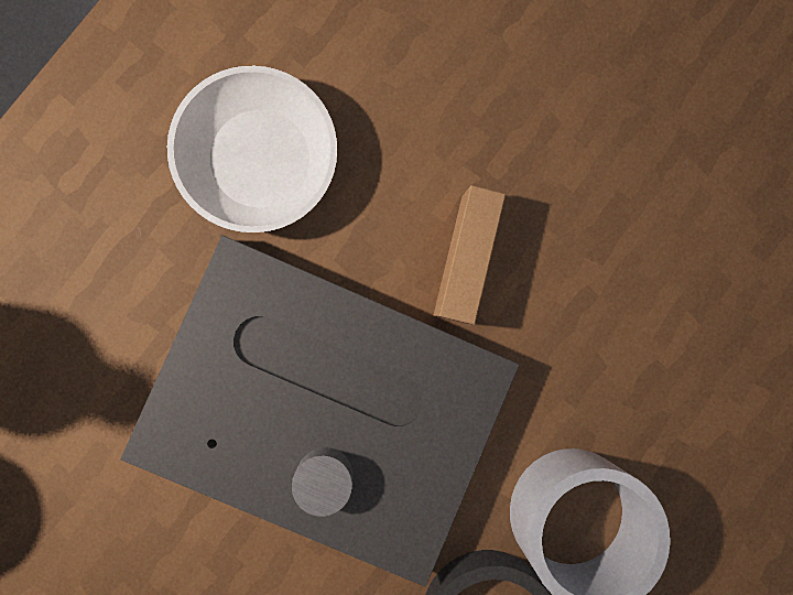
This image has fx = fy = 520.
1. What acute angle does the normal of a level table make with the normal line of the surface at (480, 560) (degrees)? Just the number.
90
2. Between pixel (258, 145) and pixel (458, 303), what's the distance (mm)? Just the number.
180
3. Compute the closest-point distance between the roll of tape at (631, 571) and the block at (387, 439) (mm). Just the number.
40
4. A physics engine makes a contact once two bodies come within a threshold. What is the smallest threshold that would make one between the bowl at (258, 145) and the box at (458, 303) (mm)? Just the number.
91
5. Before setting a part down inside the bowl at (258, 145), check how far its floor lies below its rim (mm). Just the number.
22
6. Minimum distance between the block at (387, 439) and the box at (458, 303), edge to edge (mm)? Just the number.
8
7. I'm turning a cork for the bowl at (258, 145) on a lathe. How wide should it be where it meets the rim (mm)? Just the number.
103
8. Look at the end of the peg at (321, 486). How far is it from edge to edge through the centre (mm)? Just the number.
38
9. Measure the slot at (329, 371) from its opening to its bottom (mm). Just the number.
4
